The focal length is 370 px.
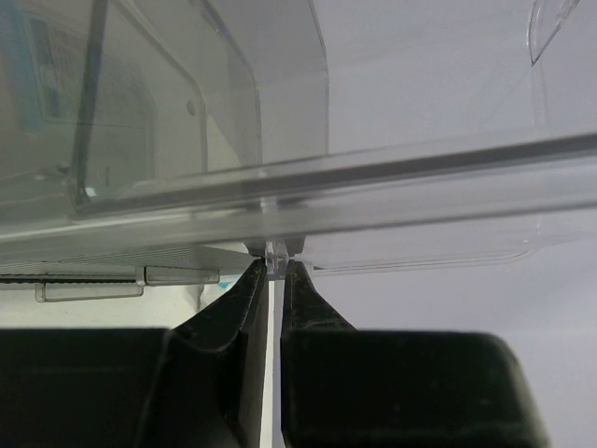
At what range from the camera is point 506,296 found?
25.24 inches

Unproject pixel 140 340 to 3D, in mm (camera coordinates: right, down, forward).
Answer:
(-14, 10, 34)

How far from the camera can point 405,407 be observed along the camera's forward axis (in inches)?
1.18

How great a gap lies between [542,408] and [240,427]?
2.240ft

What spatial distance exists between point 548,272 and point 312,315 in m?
0.710

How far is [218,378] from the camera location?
0.164 ft

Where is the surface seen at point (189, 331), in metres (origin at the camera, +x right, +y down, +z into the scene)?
(-0.022, 0.022, 0.078)

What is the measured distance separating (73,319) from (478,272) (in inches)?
25.63

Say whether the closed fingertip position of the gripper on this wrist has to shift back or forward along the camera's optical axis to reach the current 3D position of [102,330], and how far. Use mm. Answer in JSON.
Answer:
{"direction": "back", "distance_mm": 115}

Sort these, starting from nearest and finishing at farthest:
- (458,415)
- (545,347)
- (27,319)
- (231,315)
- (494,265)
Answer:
(458,415) → (231,315) → (27,319) → (545,347) → (494,265)

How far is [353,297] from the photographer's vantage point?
0.713 metres

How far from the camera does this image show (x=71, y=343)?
34 millimetres

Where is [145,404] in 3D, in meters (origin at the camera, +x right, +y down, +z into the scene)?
(-0.014, 0.016, 0.033)

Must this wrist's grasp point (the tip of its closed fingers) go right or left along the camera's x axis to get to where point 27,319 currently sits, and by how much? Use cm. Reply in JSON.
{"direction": "left", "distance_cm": 14.5}

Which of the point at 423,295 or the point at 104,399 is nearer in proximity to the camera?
the point at 104,399

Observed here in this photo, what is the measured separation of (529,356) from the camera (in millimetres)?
598

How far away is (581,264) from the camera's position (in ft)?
2.051

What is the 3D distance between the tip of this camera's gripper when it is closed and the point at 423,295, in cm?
59.7

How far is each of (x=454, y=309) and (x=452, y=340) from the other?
27.41 inches

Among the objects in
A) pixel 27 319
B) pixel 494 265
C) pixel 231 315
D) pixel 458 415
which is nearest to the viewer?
pixel 458 415

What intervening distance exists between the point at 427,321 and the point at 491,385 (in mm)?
689

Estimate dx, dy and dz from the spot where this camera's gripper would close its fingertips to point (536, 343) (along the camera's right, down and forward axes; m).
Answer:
(0.413, 0.175, 0.452)

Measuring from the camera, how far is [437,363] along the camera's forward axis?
3.2 cm

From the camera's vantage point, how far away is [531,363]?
1.947 ft

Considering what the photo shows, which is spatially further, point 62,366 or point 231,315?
point 231,315

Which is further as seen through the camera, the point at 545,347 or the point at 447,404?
the point at 545,347
